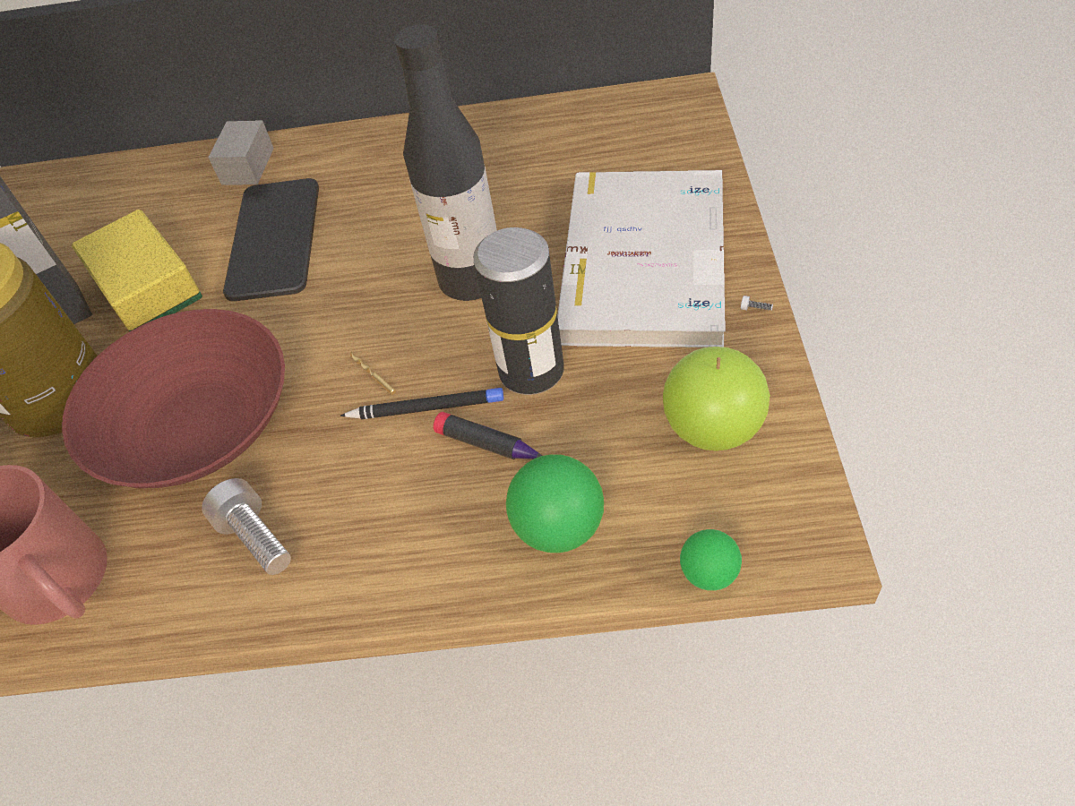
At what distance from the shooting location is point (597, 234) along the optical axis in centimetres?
79.7

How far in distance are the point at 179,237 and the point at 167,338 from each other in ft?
0.552

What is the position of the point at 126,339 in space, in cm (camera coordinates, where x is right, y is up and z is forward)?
(-33.7, 5.2, 74.9)

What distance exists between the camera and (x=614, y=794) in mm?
1242

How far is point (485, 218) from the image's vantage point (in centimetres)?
73.7

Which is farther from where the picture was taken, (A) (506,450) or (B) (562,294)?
(B) (562,294)

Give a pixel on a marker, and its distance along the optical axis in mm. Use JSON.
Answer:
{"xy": [483, 437], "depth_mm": 682}

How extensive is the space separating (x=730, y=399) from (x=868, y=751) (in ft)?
2.768

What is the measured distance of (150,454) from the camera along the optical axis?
2.366ft

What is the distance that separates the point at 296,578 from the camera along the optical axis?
2.116 feet

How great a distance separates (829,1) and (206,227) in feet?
6.605

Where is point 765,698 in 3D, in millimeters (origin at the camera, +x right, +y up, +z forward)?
(324, -421, 1298)

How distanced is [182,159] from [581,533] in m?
0.644

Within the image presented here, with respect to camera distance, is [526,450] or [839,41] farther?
[839,41]

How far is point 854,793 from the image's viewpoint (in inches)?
47.65

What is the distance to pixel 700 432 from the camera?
0.633 metres

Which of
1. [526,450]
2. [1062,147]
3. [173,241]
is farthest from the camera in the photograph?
[1062,147]

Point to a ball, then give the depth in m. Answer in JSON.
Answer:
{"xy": [554, 503], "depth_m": 0.587}

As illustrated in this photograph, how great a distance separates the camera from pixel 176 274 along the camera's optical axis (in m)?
0.798
